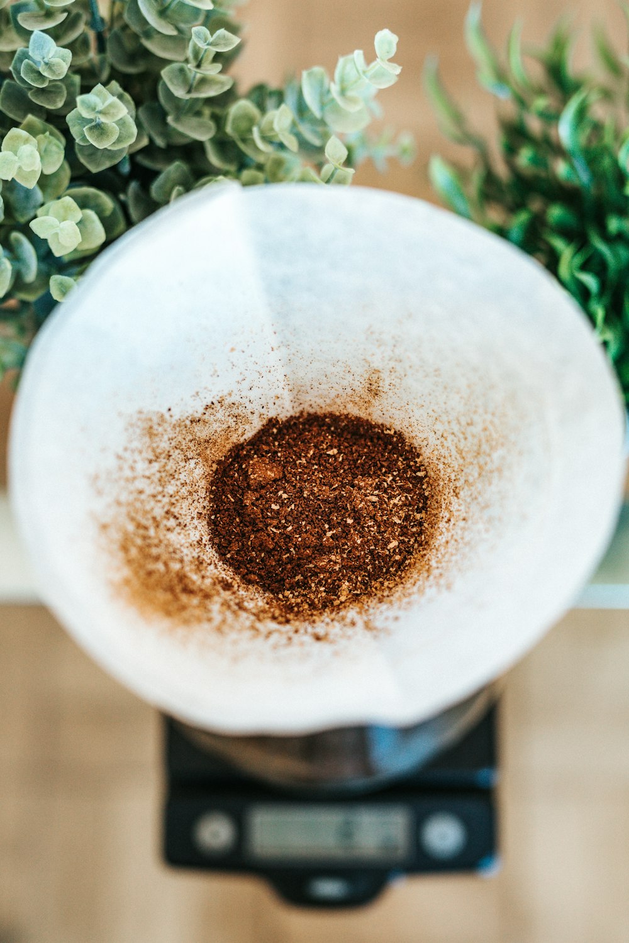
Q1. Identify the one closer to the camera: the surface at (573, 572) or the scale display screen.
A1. The surface at (573, 572).

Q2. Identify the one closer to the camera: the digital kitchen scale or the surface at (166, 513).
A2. The surface at (166, 513).

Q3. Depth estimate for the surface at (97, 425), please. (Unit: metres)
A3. 0.330 m.

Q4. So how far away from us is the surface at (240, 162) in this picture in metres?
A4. 0.374 m.

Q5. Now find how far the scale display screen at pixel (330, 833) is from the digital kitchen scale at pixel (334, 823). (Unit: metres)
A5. 0.005 m.

